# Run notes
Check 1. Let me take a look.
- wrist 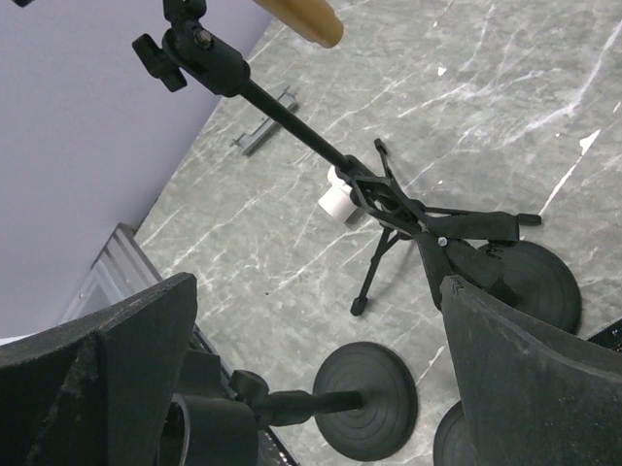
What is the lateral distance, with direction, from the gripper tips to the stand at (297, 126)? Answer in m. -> About 0.016 m left.
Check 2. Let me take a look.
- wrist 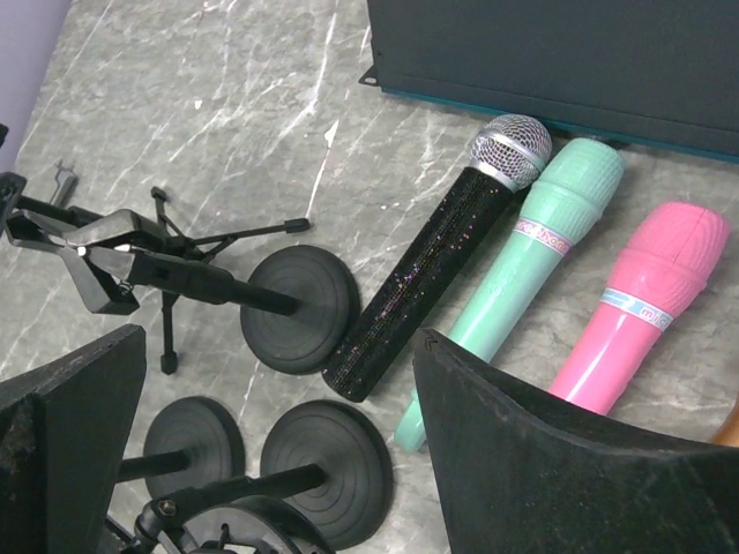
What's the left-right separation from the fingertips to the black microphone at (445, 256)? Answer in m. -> I'd say 0.108 m right.
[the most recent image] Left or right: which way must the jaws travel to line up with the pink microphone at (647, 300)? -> Confirmed: right.
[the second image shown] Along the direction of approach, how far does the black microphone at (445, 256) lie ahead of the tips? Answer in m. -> 0.153 m more.
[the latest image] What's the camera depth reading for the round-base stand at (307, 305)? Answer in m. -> 0.411 m.
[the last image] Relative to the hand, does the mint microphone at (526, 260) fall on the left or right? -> Right, no doubt.
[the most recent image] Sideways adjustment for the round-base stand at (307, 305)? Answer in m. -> Just about 0.014 m right.
